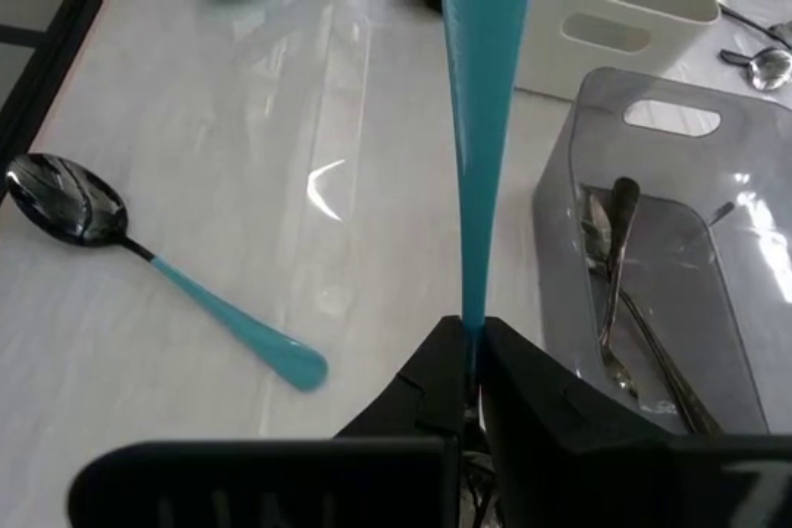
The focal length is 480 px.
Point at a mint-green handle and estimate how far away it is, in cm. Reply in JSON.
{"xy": [294, 360], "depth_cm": 21.8}
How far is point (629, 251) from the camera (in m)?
0.291
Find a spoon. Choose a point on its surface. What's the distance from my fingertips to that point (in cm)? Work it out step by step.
Where the fingertips would meet: at (484, 346), depth ≈ 10.9 cm
Spoon: at (62, 195), depth ≈ 22.4 cm
Ahead = object depth - fingertip depth = 22.4 - 10.9 = 11.5 cm
Right of the fingertips ≈ -18.7 cm
Down from the fingertips ≈ -5.1 cm
Straight-line distance = sqrt(ahead^2 + right^2 + down^2) = sqrt(11.5^2 + (-18.7)^2 + (-5.1)^2) = 22.5 cm
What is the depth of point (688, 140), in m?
0.279
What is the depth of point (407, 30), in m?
0.353
